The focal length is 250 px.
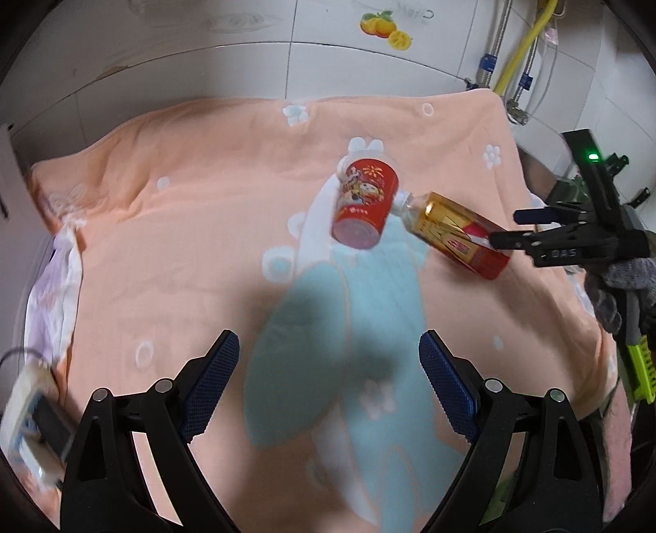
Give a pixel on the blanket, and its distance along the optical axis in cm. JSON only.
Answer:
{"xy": [185, 246], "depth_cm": 27.5}

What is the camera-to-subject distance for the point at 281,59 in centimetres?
26.2

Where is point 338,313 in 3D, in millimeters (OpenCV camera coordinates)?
(8, 50, 253)

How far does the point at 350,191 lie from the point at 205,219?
0.194 metres

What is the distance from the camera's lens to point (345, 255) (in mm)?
305

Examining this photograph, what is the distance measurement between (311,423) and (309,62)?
436 millimetres

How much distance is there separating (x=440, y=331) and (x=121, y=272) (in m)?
0.384

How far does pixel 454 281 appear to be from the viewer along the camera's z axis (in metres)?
0.304

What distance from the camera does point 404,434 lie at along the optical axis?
0.595 feet

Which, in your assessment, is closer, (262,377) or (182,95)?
(262,377)

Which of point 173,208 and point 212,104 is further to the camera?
point 173,208

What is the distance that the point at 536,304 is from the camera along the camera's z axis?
0.295 meters

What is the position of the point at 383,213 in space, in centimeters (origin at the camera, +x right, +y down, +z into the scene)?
(6.3, -6.0, 28.8)

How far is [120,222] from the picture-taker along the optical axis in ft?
0.906

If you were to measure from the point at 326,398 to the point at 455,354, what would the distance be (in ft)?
0.475

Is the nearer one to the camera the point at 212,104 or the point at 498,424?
the point at 498,424

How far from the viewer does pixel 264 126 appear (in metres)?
0.303

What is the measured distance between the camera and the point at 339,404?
0.642 feet
